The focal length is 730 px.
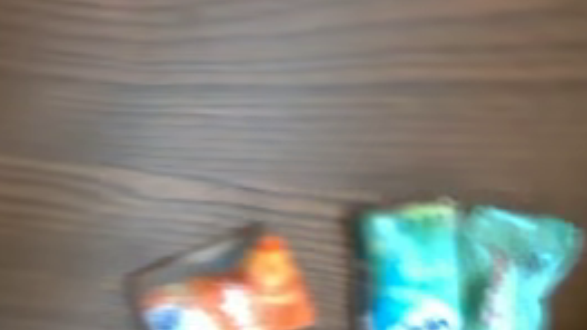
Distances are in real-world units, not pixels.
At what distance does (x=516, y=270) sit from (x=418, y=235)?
0.180 feet

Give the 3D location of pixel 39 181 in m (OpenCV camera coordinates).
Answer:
(-0.121, 0.008, 0.338)

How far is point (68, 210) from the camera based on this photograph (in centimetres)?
34.2

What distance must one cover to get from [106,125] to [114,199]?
1.40 inches

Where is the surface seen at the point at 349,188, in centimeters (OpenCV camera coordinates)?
(2.9, 1.3, 38.5)

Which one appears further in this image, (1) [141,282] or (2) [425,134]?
(2) [425,134]

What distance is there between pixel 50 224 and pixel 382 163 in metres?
0.173

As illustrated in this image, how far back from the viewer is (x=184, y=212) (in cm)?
35.9

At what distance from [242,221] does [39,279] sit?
0.104 meters

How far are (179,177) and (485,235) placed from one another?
0.520ft

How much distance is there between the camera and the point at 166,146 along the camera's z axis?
0.356 metres

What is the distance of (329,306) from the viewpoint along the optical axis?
384 mm

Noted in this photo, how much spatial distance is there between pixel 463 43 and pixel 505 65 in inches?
1.12

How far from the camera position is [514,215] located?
0.393 m

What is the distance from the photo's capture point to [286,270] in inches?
13.58

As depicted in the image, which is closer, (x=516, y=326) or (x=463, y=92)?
(x=516, y=326)

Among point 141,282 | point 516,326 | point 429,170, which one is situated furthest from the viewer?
point 429,170

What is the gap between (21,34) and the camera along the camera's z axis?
1.098 ft

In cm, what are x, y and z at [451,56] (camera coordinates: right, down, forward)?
(8.4, -5.7, 40.1)

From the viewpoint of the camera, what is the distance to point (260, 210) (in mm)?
371

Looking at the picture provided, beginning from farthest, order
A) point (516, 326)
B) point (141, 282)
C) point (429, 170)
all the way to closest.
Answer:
1. point (429, 170)
2. point (516, 326)
3. point (141, 282)

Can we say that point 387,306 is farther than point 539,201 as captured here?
No

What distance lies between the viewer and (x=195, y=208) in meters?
0.361
